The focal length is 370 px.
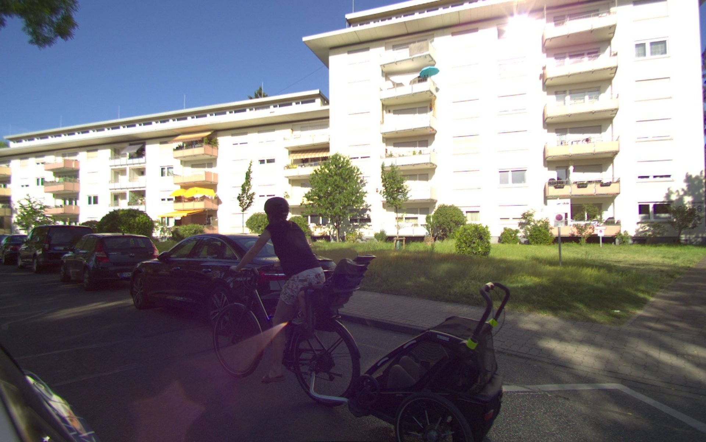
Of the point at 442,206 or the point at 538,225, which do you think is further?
the point at 442,206

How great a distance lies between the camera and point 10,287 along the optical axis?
37.1ft

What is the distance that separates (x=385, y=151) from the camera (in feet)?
104

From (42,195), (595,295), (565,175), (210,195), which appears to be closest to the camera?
(595,295)

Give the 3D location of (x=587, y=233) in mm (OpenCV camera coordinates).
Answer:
(16177, 904, 24699)

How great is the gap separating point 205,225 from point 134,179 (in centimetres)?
1222

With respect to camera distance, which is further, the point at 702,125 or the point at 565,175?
the point at 565,175

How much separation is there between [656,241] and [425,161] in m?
16.0

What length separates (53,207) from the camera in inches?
1896

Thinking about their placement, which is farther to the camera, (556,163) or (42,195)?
(42,195)

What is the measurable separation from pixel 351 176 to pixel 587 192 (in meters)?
17.0

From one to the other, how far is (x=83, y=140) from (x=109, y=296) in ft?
169

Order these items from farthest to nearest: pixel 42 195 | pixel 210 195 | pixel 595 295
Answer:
pixel 42 195 → pixel 210 195 → pixel 595 295

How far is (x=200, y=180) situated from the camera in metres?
40.8

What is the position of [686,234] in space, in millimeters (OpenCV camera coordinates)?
(22506, 976, 24344)

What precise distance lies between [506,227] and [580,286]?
21427mm

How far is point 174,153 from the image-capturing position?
137 ft

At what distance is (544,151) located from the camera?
27.3 metres

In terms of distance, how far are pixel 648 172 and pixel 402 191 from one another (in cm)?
1903

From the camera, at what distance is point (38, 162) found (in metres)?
49.4

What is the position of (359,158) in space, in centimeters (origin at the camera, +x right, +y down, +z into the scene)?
(101, -519, 3232)

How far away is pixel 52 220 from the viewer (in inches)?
1815

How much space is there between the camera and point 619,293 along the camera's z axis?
7223mm
